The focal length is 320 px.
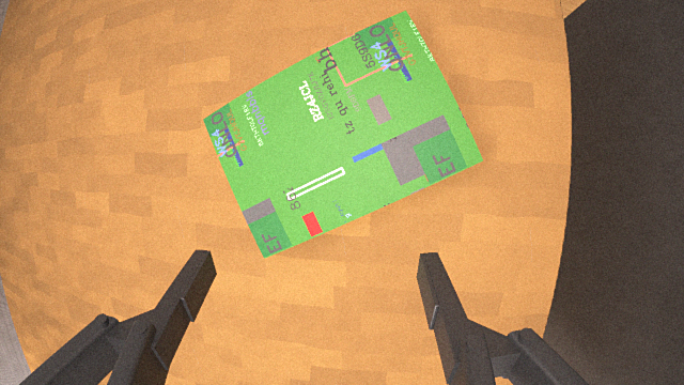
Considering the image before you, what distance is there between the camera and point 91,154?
0.291m

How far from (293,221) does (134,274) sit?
8.17 inches

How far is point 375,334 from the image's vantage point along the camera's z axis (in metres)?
0.255

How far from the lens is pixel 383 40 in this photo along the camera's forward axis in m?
0.218

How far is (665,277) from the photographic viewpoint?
31.7 centimetres

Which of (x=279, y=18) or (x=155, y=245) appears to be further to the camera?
(x=155, y=245)

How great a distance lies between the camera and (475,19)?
8.53 inches

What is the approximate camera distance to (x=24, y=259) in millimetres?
347

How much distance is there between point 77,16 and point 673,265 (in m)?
0.933

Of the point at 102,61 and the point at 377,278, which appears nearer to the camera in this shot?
the point at 377,278

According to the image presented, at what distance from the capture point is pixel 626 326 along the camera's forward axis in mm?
392

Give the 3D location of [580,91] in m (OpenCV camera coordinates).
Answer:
(0.579, -0.245, 0.607)

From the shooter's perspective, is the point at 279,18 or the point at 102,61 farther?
the point at 102,61

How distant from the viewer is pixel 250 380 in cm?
28.3

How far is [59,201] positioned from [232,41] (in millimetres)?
317

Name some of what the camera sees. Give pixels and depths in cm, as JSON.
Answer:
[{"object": "book", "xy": [341, 135], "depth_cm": 23.0}]

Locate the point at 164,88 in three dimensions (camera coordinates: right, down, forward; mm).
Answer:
(-170, -100, 266)

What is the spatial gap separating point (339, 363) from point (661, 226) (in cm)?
54.1
